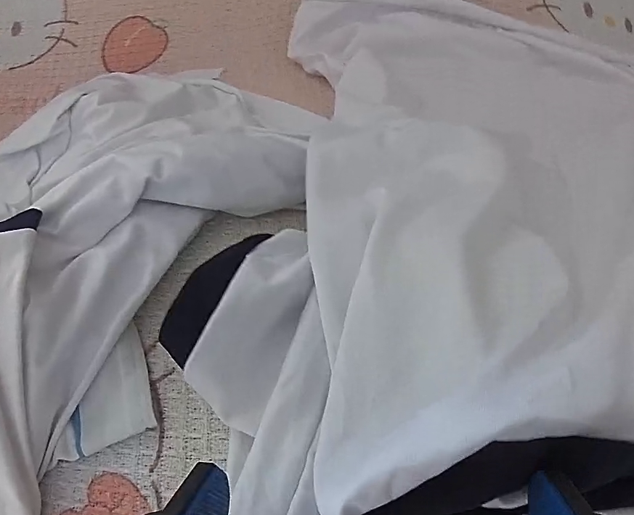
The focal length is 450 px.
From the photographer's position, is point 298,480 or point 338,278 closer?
point 298,480

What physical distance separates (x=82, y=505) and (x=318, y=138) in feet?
0.619

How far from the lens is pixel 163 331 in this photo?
0.469ft

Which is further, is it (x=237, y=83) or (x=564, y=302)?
(x=237, y=83)

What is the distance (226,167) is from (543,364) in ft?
0.510

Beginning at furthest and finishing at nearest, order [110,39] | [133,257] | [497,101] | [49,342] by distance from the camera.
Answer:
1. [110,39]
2. [497,101]
3. [133,257]
4. [49,342]

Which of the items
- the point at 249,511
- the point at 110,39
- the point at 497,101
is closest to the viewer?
the point at 249,511

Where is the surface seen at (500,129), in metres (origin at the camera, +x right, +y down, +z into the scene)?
(0.111, -0.085, 0.256)

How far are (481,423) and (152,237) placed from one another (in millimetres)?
155

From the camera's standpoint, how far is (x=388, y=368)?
0.396 feet

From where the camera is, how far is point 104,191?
0.607 ft

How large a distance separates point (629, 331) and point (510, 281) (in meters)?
0.044

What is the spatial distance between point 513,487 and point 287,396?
0.073m

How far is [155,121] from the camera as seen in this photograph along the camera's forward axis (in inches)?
9.79

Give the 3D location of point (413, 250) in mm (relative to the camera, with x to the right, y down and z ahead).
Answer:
(32, -3, 146)

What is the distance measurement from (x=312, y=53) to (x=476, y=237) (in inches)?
9.20

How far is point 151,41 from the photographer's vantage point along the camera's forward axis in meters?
0.358

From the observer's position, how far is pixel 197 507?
87 millimetres

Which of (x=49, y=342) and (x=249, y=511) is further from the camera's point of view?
(x=49, y=342)

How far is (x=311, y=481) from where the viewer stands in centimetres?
11.5

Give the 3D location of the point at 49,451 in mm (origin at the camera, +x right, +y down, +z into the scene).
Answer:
(-110, 70, 142)

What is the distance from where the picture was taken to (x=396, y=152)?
0.636ft

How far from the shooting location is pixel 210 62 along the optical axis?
35.1 cm
